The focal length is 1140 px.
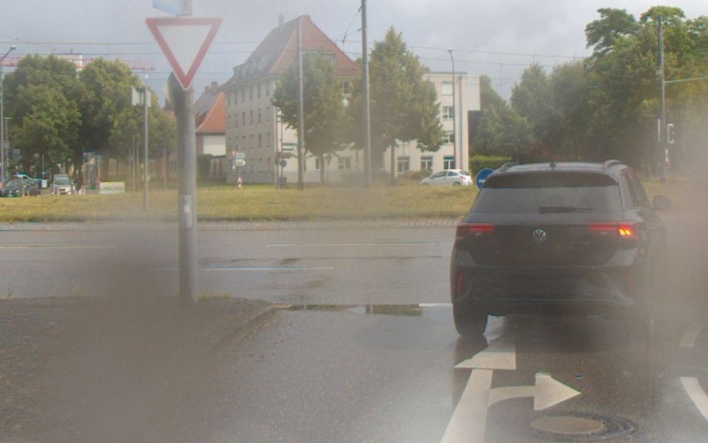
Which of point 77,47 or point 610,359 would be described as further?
point 77,47

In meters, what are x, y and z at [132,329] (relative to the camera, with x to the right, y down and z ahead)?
(-1.96, 0.91, 10.16)

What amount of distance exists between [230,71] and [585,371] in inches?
193

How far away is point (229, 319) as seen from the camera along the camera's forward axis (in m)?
11.0

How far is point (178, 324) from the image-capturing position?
10783mm

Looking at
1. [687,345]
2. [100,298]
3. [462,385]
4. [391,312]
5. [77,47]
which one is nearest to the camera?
[462,385]

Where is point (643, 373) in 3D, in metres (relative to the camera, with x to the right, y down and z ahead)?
(2.37, 1.18, 9.42)

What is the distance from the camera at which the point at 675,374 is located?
30.4 feet

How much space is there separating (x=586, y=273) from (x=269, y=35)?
4.39m

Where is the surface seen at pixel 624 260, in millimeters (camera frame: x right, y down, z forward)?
(2233, 302, 9459)

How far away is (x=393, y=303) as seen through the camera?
9905mm

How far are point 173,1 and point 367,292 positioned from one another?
4.22m

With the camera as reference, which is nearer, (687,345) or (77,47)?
(687,345)

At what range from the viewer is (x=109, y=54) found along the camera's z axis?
12.2 m

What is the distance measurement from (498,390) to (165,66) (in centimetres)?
599

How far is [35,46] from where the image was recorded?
11.6 meters

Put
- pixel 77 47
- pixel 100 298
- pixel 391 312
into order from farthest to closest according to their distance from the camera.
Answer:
pixel 100 298, pixel 77 47, pixel 391 312

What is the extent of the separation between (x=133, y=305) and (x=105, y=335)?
7.31 ft

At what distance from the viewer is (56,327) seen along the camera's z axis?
10.4 meters

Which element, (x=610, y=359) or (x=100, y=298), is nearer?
(x=610, y=359)

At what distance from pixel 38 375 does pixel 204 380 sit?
120 cm

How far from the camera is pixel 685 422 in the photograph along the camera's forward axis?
9.19m

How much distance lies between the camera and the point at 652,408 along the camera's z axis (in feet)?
30.5
